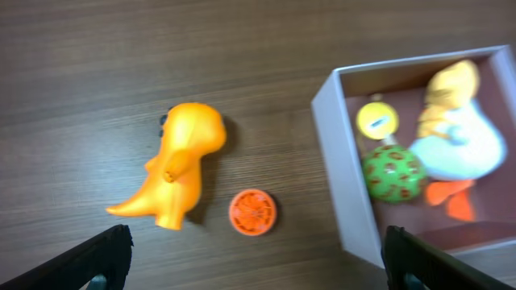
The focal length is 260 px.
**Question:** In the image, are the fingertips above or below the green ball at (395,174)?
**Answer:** Below.

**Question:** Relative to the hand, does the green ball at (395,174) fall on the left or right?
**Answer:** Right.

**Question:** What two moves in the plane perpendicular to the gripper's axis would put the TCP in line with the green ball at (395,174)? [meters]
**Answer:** Right 0.141 m, down 0.073 m.

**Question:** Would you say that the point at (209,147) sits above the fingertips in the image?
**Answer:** Yes.

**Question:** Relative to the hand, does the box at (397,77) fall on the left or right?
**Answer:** Right.

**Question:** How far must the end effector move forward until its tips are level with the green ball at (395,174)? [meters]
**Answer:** 0.158 m.

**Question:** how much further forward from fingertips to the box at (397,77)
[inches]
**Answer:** 9.5 in.

